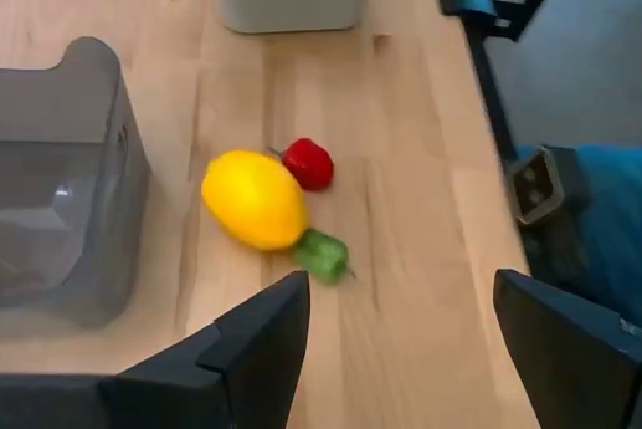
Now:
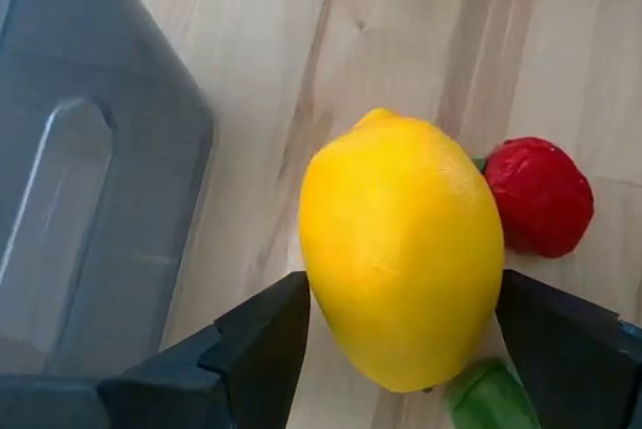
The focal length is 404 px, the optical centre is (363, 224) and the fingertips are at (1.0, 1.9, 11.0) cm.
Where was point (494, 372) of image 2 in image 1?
[312, 232]
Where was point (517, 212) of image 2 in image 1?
[302, 172]
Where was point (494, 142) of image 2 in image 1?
[288, 145]
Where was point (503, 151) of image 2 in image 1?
[292, 147]
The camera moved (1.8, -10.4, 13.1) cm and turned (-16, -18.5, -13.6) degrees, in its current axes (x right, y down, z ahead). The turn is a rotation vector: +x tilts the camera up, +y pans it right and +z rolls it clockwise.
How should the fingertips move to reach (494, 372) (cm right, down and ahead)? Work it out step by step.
Match in image 1: (312, 232)
Lens distortion: small
Without the rotation = (312, 232) rotated by (16, 18.5, 13.6) degrees = (458, 119)
Disparity in y = 119 - 372 = -253 px
Pixels from centre = 119 - 224 = -105 px
Depth = (focal length × move down - pixels from centre × move ahead) / disparity = (404 × (-10.4) - (-105) × 13.1) / (-253) = (-4201.6 - (-1375.5)) / (-253) = -2826.1 / (-253) = 11.2 cm
Right of the camera = (x - centre x) × depth / focal length = (494 - 363) × 11.2 / 404 = 3.6 cm
Down from the camera = (y - centre y) × depth / focal length = (372 - 224) × 11.2 / 404 = 4.1 cm
From the fingertips = (right, down, depth) - fingertips = (3.6, 4.1, 11.2) - (1.0, 1.9, 11.0) = (2.6, 2.2, 0.2) cm
Between the fingers? no
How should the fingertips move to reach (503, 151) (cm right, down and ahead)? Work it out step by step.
Match in image 1: (292, 147)
Lens distortion: small
Without the rotation = (292, 147) rotated by (16, 18.5, 13.6) degrees = (460, 19)
Disparity in y = 19 - 151 = -132 px
Pixels from centre = 19 - 224 = -205 px
Depth = (focal length × move down - pixels from centre × move ahead) / disparity = (404 × (-10.4) - (-205) × 13.1) / (-132) = (-4201.6 - (-2685.5)) / (-132) = -1516.1 / (-132) = 11.5 cm
Right of the camera = (x - centre x) × depth / focal length = (503 - 363) × 11.5 / 404 = 4.0 cm
Down from the camera = (y - centre y) × depth / focal length = (151 - 224) × 11.5 / 404 = -2.1 cm
From the fingertips = (right, down, depth) - fingertips = (4.0, -2.1, 11.5) - (1.0, 1.9, 11.0) = (3.0, -4.0, 0.5) cm
Between the fingers? no
